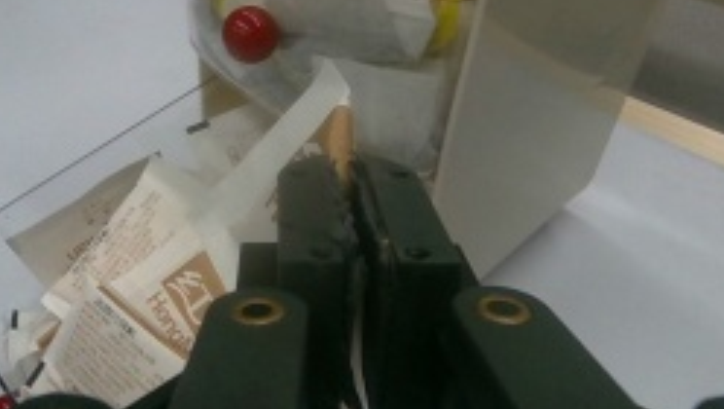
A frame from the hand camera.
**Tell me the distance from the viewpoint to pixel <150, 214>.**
227 mm

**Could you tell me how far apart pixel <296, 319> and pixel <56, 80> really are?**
398 mm

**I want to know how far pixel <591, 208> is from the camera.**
359 mm

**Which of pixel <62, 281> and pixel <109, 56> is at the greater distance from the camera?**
pixel <109, 56>

